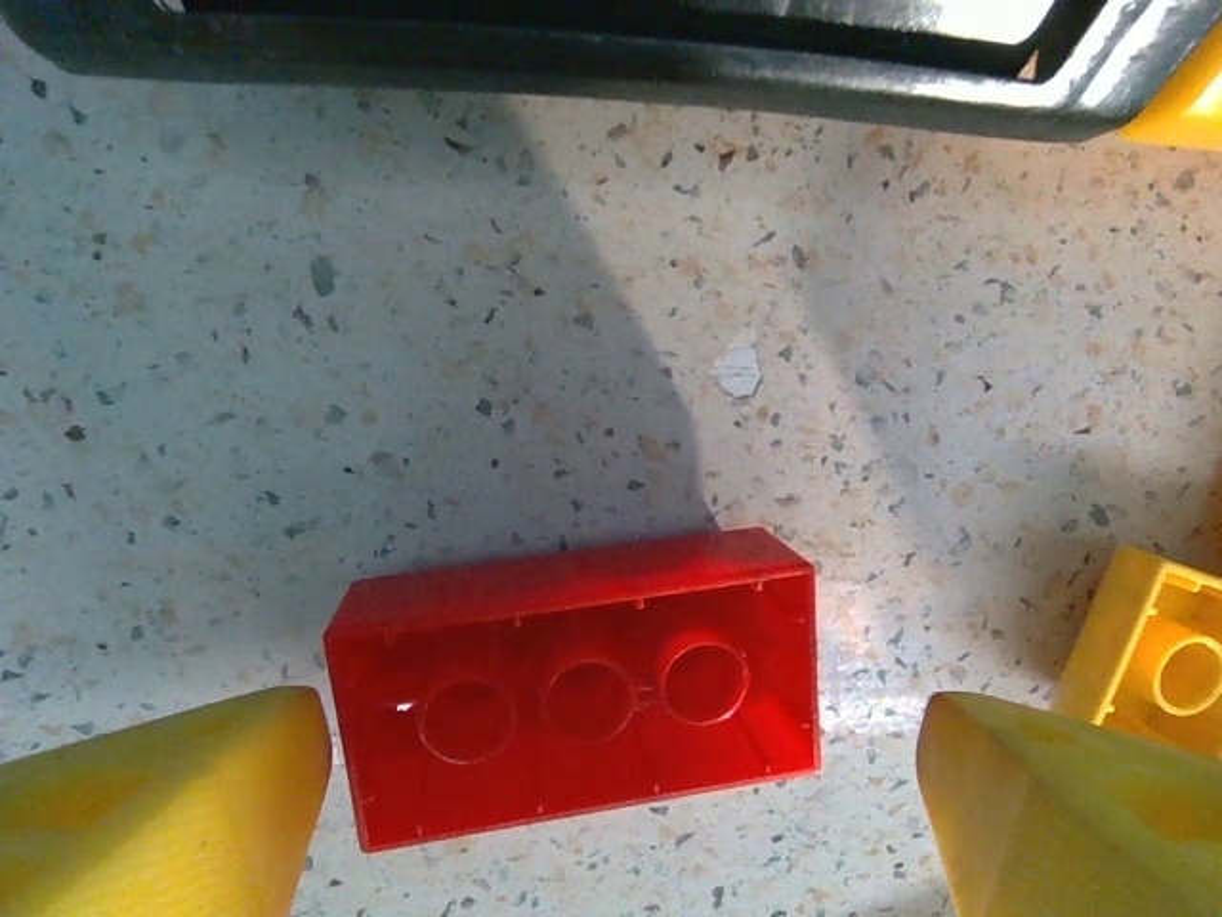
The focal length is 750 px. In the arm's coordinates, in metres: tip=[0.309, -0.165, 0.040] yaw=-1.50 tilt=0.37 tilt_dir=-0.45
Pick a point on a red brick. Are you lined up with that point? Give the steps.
Red brick: at (571, 679)
Where the gripper would land: (612, 707)
Offset right in the picture ~ -0.005 m
Offset up in the picture ~ 0.003 m
Picture right, in the arm's axes = (cos(yaw), sin(yaw)) = (cos(-1.50), sin(-1.50)) = (0.071, -0.997)
Picture up, in the arm's axes = (-sin(yaw), cos(yaw)) = (0.997, 0.071)
Move = offset right * picture right + offset up * picture up = -0.005 * (0.071, -0.997) + 0.003 * (0.997, 0.071) = (0.003, 0.005) m
Target = tip + move = (0.309, -0.165) + (0.003, 0.005) = (0.312, -0.160) m
Length of the move = sqrt(0.003**2 + 0.005**2) = 0.006 m
Lined up (within 0.02 m)? 0.006 < 0.02, so yes
